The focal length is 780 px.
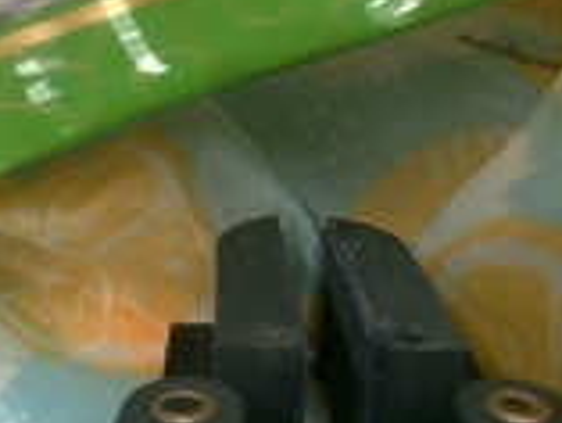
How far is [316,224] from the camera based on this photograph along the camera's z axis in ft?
0.351

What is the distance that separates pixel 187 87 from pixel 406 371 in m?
0.058

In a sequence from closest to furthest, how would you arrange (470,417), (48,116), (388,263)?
(470,417)
(388,263)
(48,116)

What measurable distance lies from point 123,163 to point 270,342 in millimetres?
42

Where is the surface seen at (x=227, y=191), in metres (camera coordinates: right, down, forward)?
(-0.007, -0.003, 0.105)

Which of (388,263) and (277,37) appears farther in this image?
(277,37)

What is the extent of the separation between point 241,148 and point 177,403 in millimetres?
46

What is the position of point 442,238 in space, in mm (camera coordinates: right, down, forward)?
(20, 3, 98)

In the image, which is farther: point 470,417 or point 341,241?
point 341,241

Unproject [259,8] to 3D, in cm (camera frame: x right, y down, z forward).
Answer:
(-0.3, -2.9, 11.2)

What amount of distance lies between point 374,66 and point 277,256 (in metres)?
0.046

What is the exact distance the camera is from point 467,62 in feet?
0.411

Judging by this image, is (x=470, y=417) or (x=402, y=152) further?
(x=402, y=152)

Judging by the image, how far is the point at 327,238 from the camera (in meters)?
0.097

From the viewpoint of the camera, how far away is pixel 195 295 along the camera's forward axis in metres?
0.102

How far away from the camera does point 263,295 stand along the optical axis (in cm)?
8.2

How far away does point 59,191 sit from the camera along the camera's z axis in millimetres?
104

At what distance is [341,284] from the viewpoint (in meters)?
0.087

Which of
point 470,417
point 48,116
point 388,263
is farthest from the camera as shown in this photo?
point 48,116

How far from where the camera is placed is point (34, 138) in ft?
0.361

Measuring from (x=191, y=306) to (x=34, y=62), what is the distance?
41mm

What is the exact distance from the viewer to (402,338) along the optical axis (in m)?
0.074

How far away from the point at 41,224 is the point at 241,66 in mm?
37
